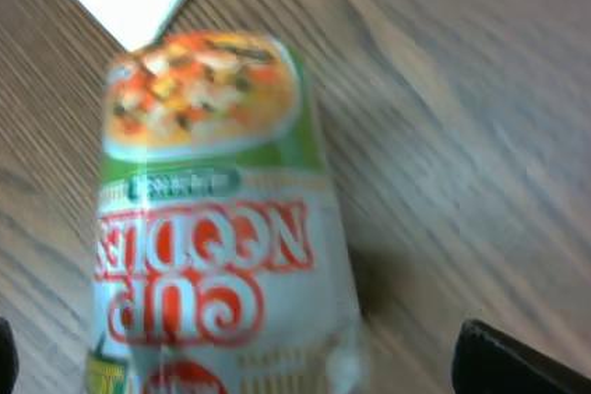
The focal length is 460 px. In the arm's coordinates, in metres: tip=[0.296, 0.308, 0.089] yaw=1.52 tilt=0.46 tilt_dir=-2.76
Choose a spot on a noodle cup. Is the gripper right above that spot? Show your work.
Noodle cup: at (208, 222)
Going straight down, the gripper lands at: (242, 325)
Error right in the image ~ -0.009 m
Error up in the image ~ 0.024 m
Image right, in the arm's axes = (cos(yaw), sin(yaw)) = (cos(1.52), sin(1.52)) = (0.051, 0.999)
Image up, in the arm's axes = (-sin(yaw), cos(yaw)) = (-0.999, 0.051)
Move = error right * image right + error up * image up = -0.009 * (0.051, 0.999) + 0.024 * (-0.999, 0.051) = (-0.024, -0.008) m
Goal = tip + move = (0.296, 0.308) + (-0.024, -0.008) = (0.272, 0.300) m
Length of the move = sqrt((-0.024)**2 + (-0.008)**2) = 0.025 m
Lined up (within 0.02 m)? 0.025 >= 0.02, so no
